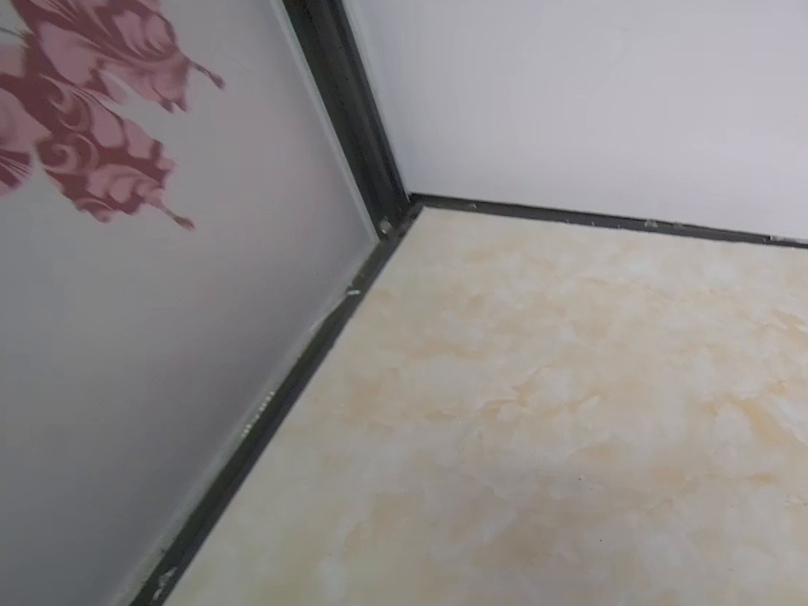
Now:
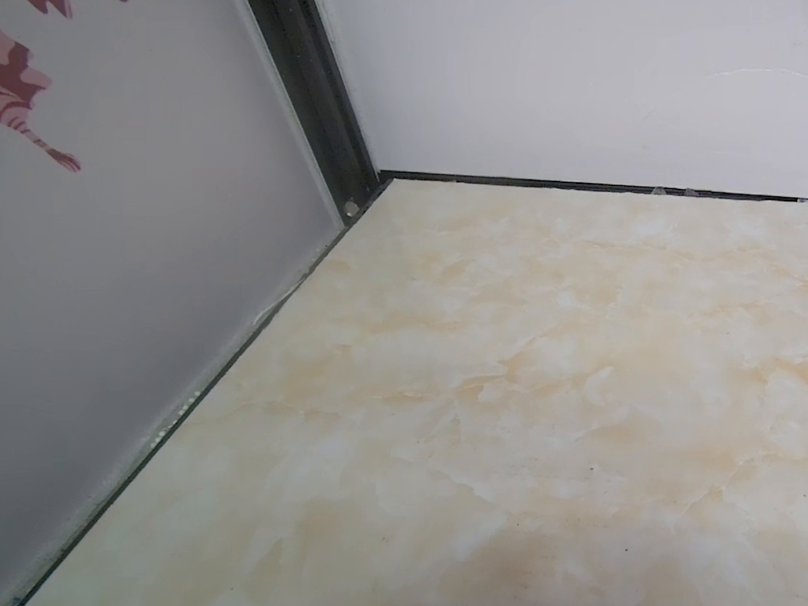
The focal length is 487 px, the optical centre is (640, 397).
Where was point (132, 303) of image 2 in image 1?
[228, 327]
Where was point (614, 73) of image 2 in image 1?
[614, 126]
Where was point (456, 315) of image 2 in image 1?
[479, 345]
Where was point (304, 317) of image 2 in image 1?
[360, 342]
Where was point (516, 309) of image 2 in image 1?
[526, 342]
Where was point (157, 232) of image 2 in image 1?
[244, 269]
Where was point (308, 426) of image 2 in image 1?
[371, 435]
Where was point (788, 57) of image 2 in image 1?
[763, 123]
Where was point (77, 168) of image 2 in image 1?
[192, 228]
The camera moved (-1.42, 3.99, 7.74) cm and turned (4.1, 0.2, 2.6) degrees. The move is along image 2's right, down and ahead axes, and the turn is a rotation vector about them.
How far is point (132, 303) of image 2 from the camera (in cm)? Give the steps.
In image 1: (228, 327)
Lens distortion: small
Corrected for the turn = (228, 327) rotated by (-4.1, -0.2, -2.6) degrees = (226, 381)
Parallax in x = 226 - 132 = 94 px
Pixels from centre = 226 - 640 = -414 px
Depth = (focal length * move right - pixels from centre * move ahead) / parallax = (487 * (-1.42) - (-414) * 7.74) / 94 = (-691.54 - (-3204.36)) / 94 = 2512.82 / 94 = 26.7 cm
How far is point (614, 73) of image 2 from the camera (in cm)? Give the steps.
In image 1: (614, 126)
Lens distortion: small, but non-square pixels can throw off triangulation
Estimated depth ~ 37.6 cm
